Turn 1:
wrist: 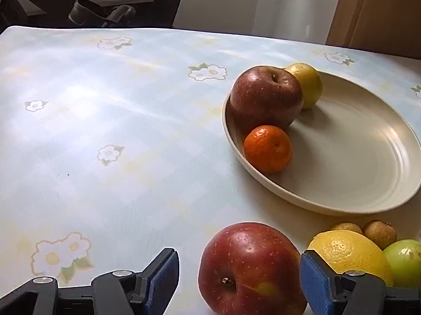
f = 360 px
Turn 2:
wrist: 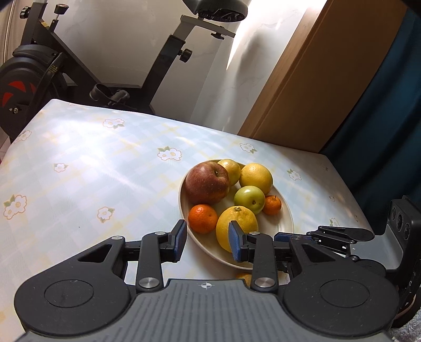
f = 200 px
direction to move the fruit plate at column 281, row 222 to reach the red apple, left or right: left
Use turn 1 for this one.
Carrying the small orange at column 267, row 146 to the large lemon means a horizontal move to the right in the frame.
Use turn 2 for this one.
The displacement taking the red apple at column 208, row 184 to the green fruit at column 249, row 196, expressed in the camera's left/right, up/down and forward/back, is 2 inches to the right, 1 inch down and 1 inch forward.
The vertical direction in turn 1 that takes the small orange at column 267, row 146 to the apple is down.
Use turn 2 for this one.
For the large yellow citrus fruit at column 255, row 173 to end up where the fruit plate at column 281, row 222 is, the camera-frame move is 2 inches to the right, 3 inches down and 0 inches forward.
